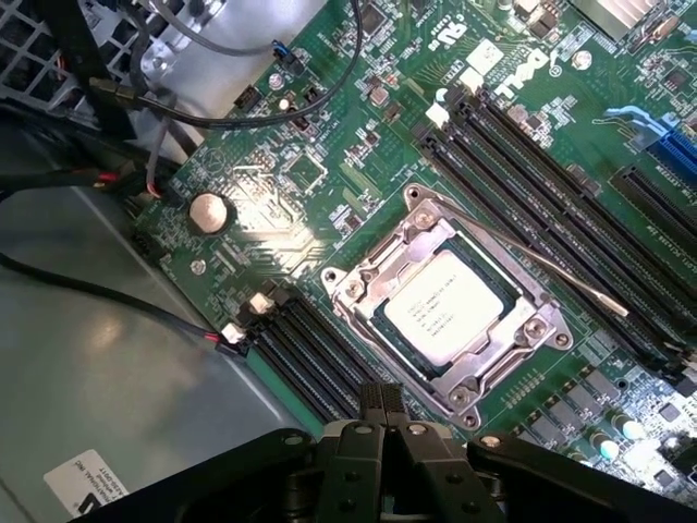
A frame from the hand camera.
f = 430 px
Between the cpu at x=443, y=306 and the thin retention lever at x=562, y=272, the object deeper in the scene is the cpu.
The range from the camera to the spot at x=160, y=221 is 22.2 centimetres.
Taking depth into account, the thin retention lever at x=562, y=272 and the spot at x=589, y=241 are 3.5 centimetres apart.
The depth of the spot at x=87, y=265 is 18.0 centimetres.
